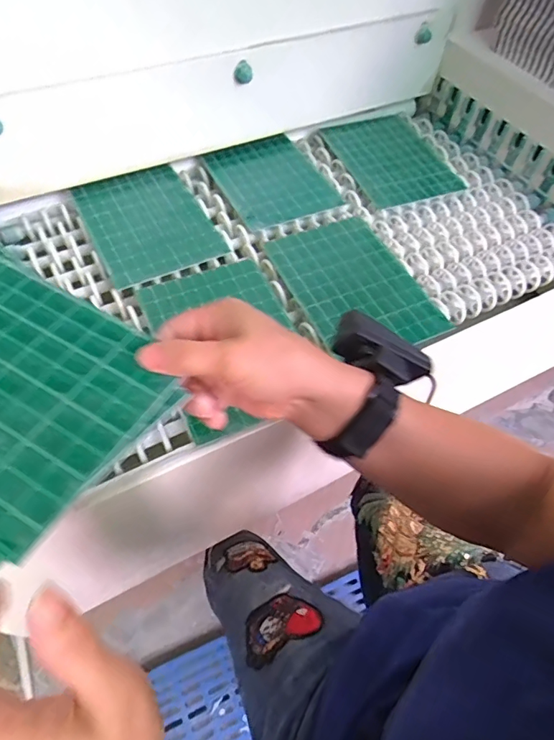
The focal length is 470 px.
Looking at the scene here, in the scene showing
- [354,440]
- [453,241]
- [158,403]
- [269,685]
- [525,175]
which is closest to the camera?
[158,403]

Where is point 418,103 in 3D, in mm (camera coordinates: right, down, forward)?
(245, -461, 807)

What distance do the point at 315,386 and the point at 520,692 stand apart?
7.47 inches

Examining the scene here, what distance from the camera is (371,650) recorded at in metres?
0.41

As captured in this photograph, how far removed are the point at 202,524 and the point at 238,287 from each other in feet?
1.20

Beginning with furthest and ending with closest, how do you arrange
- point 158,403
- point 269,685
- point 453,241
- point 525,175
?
point 525,175, point 453,241, point 269,685, point 158,403

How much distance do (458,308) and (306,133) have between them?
385 mm

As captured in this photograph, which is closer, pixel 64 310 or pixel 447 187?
pixel 64 310

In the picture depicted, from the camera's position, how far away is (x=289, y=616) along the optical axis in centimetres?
57.6

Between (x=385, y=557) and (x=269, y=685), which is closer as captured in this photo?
(x=269, y=685)

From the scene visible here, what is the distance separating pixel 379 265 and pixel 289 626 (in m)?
0.45

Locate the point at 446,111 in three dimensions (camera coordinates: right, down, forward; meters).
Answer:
(0.281, -0.427, 0.772)

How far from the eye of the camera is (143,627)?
47.50 inches

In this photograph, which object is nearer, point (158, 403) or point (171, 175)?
point (158, 403)

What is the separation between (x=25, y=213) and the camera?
596 mm

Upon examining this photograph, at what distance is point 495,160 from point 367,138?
0.650 feet

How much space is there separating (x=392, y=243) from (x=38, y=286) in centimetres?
42.8

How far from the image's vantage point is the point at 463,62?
2.342 ft

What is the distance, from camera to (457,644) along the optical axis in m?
0.32

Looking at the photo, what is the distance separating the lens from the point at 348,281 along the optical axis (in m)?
0.54

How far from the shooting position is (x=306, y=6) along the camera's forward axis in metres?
1.03

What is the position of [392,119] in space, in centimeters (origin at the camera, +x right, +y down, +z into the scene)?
(19.0, -41.0, 76.4)

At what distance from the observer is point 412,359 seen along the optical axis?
1.079ft
